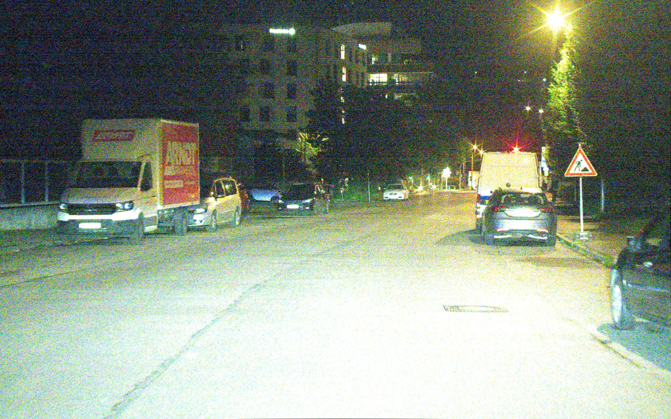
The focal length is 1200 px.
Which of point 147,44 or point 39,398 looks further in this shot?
point 147,44

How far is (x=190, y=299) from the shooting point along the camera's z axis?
16.0 metres

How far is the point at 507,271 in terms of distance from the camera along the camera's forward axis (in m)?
21.2

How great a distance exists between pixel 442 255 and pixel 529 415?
1781cm

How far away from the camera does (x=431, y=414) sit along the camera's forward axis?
26.9 feet

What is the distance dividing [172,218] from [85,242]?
13.1 feet

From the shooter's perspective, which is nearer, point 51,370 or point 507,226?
point 51,370

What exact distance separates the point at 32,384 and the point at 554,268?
14577mm

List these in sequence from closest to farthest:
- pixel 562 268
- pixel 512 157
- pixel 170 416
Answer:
pixel 170 416 < pixel 562 268 < pixel 512 157

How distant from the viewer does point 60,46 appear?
127ft

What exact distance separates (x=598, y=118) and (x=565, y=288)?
22.1m

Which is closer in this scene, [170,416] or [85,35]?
[170,416]

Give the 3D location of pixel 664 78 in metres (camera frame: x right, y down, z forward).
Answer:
(10.40, -3.97, 37.57)

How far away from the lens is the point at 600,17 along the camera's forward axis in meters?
39.7

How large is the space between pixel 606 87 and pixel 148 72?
14.8m

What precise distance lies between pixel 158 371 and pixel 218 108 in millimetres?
31690

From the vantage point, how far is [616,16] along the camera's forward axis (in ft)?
127

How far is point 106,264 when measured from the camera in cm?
2262

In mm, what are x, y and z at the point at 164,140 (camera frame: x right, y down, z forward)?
(-4389, -1681, 31118)

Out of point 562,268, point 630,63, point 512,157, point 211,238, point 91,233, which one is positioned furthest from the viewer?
point 630,63

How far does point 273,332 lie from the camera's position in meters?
12.7

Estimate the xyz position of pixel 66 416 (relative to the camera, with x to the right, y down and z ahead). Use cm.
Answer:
(-179, 141, 803)

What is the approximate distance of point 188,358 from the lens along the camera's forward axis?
1072 cm
